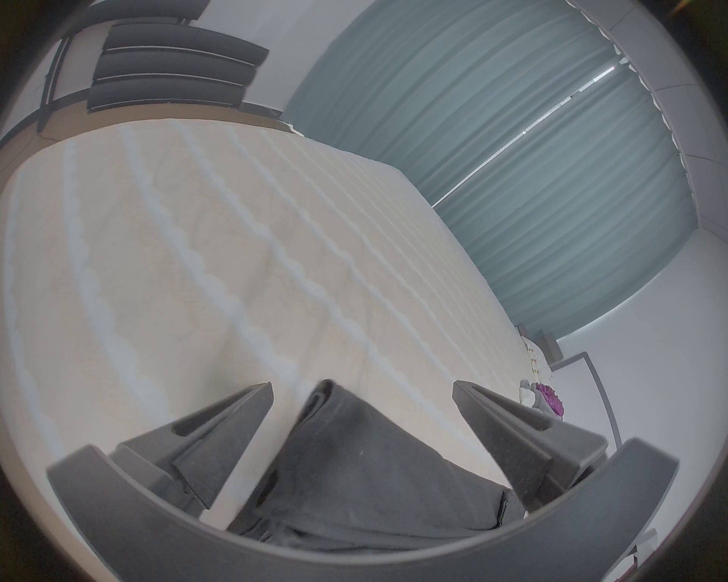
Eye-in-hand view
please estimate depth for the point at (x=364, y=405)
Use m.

around 0.152 m

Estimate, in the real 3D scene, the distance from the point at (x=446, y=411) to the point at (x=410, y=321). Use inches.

around 5.4 in

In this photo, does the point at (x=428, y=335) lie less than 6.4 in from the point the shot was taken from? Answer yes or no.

no

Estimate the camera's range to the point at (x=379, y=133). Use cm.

around 120.5 cm

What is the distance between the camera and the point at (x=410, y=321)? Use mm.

around 281 mm

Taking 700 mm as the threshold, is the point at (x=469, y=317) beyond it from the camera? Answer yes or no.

no

